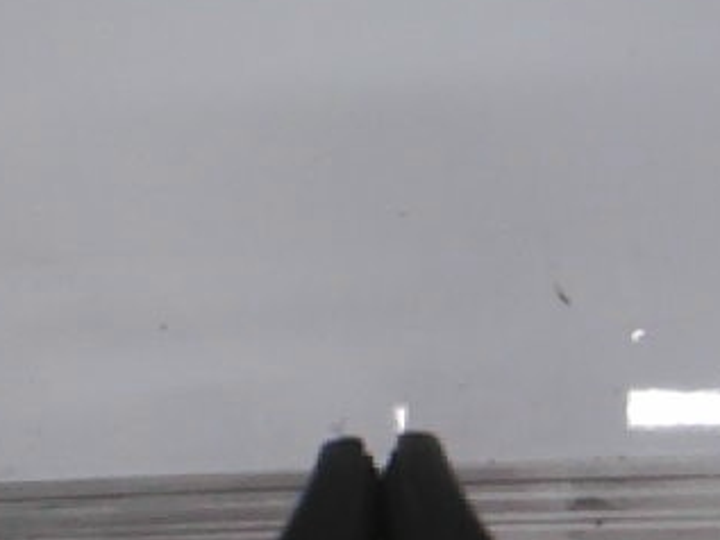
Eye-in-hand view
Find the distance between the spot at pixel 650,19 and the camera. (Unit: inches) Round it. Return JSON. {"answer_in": 7}
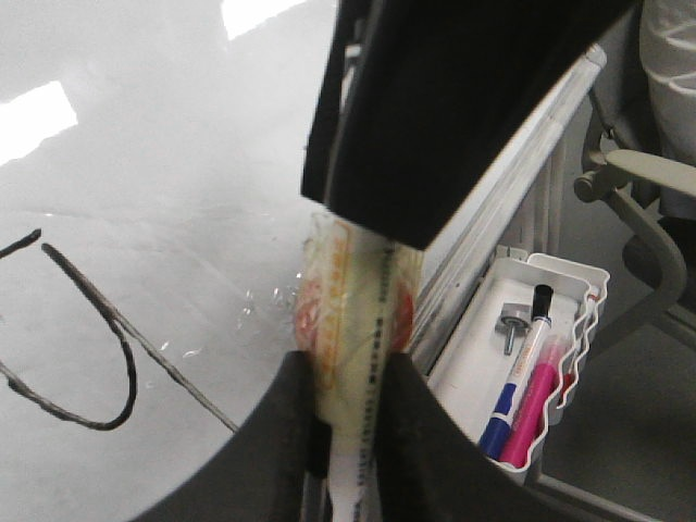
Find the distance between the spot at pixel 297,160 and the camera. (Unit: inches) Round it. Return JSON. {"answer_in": 10}
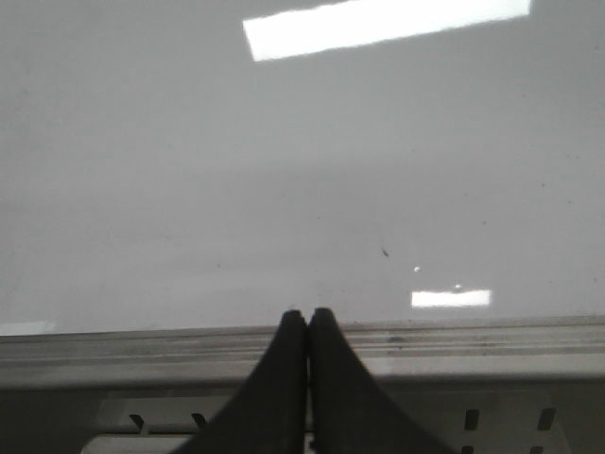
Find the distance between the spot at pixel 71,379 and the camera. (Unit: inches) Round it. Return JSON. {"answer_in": 7}
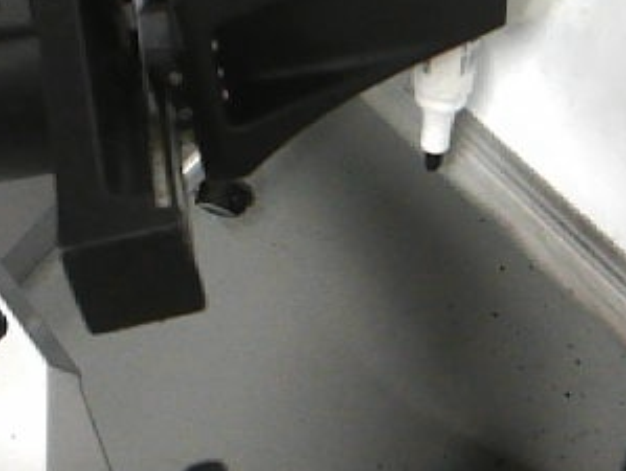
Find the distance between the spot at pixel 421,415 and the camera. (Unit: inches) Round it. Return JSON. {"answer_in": 48}
